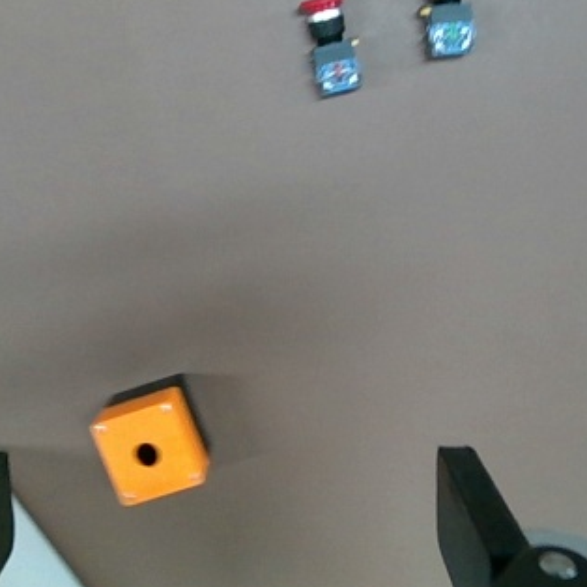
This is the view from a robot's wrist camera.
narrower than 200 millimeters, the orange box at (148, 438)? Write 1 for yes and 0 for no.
1
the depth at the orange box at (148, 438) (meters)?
0.597
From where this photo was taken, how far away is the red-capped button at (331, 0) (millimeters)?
568
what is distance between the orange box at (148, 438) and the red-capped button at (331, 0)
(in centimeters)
38.5
